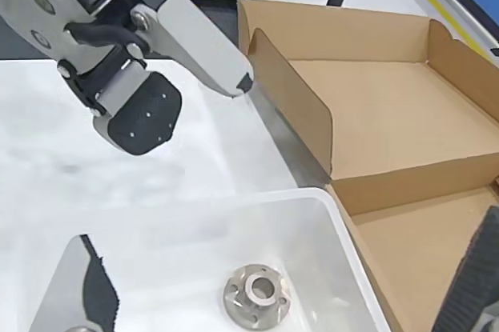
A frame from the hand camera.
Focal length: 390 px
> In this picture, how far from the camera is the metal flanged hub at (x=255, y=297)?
Measured from the camera, the metal flanged hub at (x=255, y=297) is 31.7 cm away.
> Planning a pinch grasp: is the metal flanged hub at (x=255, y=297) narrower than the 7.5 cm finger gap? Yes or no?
yes
